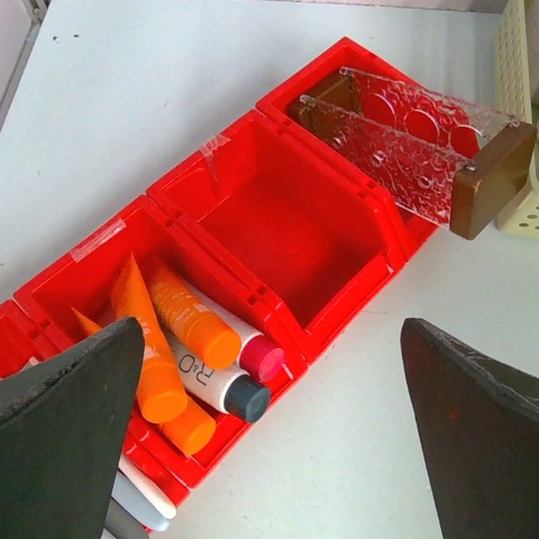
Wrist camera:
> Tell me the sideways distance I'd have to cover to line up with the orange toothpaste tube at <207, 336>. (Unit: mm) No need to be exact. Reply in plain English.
Compared with the fingertips, the orange toothpaste tube at <207, 336> sits off to the side by 42 mm to the left.
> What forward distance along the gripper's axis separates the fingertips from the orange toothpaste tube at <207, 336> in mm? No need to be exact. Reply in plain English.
Along the tool axis, the orange toothpaste tube at <207, 336> sits beyond the tool tip by 88 mm.
